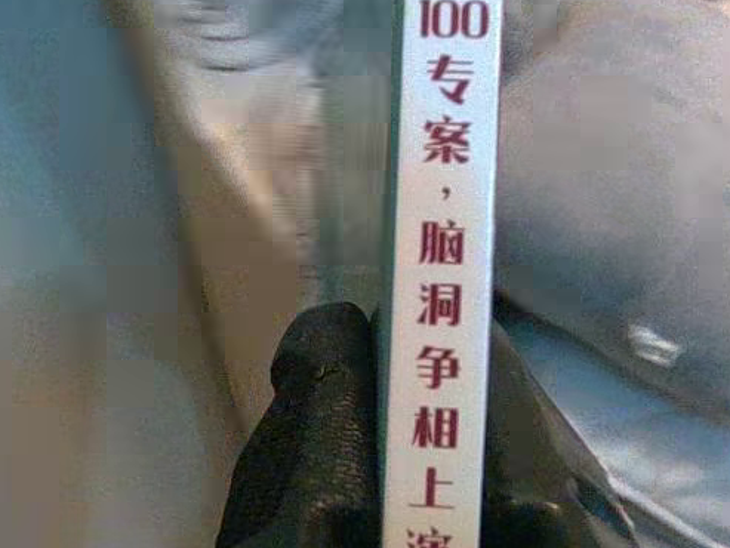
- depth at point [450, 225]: 6.4 centimetres
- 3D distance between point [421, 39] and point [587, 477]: 5.0 centimetres
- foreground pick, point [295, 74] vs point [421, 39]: point [421, 39]
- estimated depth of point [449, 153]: 6.5 centimetres
